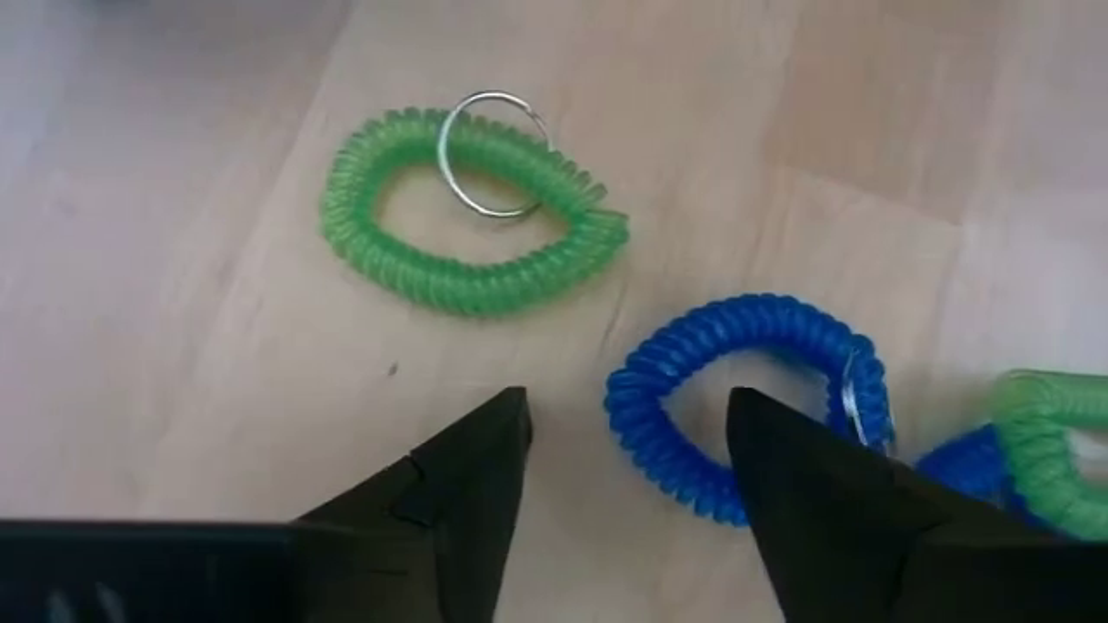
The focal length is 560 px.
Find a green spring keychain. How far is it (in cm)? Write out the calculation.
Position in the image: (421, 137)
Edges: (382, 122), (543, 301)
Apparent size = sqrt((543 - 382)**2 + (301 - 122)**2) = 241 px
True size ~ 5.0 cm
Depth = focal length * true size / apparent size = 560 * 5.0 / 241 = 11.6 cm
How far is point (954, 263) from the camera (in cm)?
12.5
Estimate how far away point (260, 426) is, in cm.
11.1
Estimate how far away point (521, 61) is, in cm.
12.5
